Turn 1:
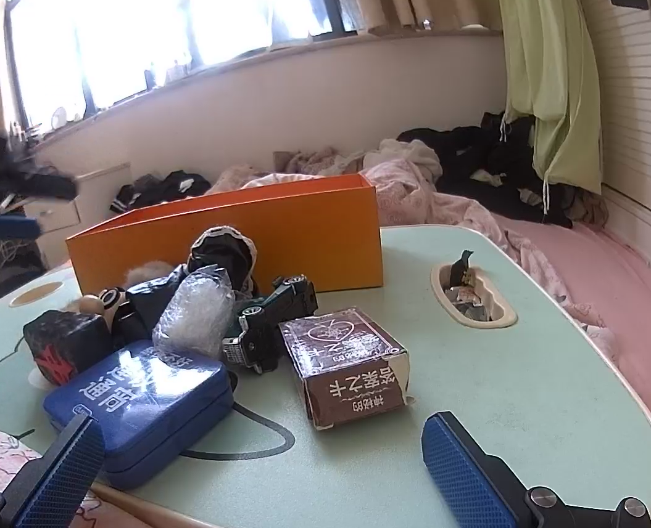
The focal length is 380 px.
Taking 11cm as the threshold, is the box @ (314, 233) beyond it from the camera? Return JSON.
{"result": true}

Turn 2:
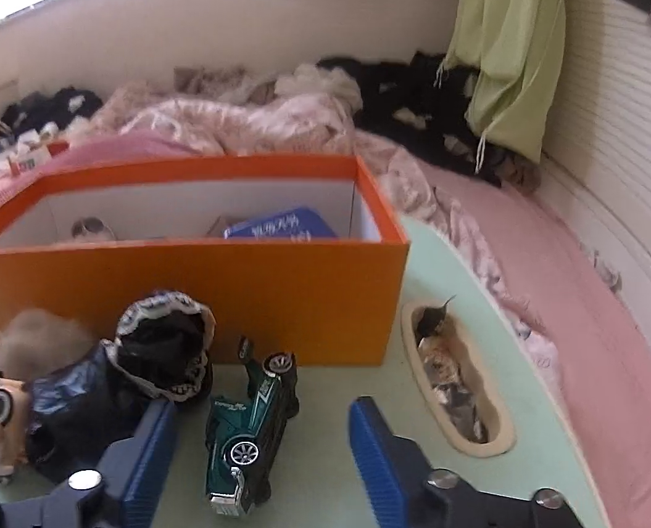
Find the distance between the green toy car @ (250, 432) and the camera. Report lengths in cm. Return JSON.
{"result_cm": 11.3}

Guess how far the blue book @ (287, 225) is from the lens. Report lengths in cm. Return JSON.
{"result_cm": 21.1}

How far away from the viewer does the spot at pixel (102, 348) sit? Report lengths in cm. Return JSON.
{"result_cm": 11.7}

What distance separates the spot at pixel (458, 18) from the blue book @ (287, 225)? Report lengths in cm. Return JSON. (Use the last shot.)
{"result_cm": 95.1}

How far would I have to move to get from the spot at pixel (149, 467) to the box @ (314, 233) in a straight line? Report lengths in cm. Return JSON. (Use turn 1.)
{"result_cm": 16.9}

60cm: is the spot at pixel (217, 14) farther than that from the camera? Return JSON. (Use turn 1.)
{"result": true}

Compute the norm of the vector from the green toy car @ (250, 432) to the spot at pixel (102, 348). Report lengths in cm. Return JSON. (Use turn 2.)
{"result_cm": 6.1}

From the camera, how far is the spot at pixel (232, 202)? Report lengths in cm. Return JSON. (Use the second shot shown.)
{"result_cm": 25.3}

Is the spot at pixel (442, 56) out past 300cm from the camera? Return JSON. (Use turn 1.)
{"result": false}

